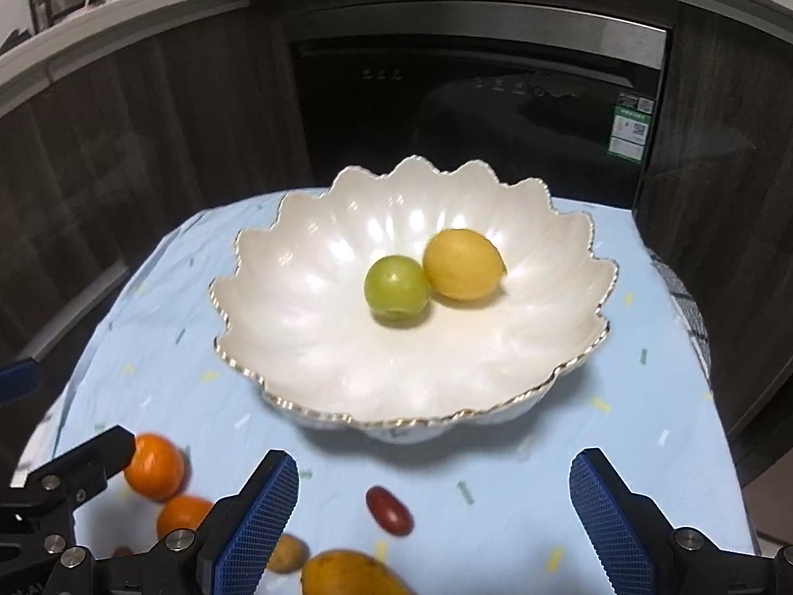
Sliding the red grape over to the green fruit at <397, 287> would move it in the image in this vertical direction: up.
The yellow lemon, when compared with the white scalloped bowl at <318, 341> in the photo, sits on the right.
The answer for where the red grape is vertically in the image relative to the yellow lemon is down.
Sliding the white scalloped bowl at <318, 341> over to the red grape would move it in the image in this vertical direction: down.
